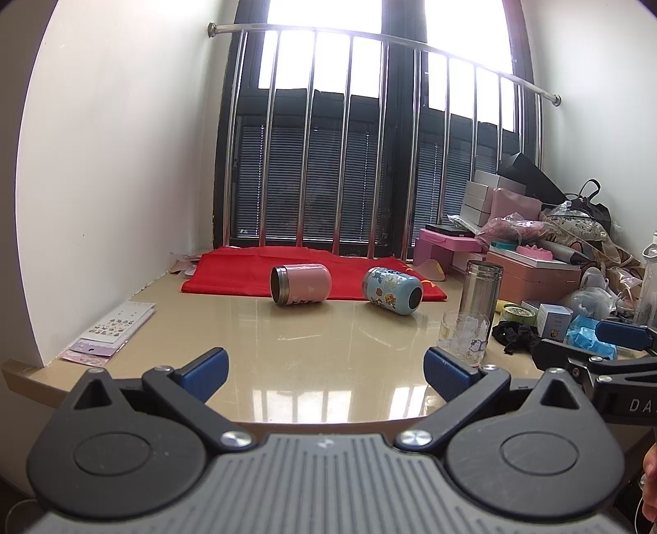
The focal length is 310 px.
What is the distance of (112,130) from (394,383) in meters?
0.642

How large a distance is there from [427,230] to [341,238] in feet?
1.038

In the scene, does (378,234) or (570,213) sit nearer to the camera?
(570,213)

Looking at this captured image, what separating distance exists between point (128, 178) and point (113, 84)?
0.212 meters

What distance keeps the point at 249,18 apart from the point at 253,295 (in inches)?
43.65

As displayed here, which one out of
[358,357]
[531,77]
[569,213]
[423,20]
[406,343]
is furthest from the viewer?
[531,77]

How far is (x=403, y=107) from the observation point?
100.5 centimetres

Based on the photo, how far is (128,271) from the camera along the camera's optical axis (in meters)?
0.567

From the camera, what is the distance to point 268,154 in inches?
37.77

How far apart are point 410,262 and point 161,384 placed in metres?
1.108

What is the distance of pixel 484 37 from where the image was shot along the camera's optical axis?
1.005 meters

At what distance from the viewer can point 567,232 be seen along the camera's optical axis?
73.0cm

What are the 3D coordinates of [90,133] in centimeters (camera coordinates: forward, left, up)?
(35.7, 39.9, 23.9)

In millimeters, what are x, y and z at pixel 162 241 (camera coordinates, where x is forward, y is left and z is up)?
(750, 455, 94)

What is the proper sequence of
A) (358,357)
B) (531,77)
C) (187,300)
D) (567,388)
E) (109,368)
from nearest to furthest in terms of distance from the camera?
(567,388) → (109,368) → (358,357) → (187,300) → (531,77)

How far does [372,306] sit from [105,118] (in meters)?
0.658

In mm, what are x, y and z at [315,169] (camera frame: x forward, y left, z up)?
(1040, 48, 375)

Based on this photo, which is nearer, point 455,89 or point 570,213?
point 570,213

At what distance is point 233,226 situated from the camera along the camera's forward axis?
1078mm

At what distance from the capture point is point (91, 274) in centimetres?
42.0

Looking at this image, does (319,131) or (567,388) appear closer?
(567,388)

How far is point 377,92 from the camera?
998 millimetres

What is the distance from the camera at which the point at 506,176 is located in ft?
3.154
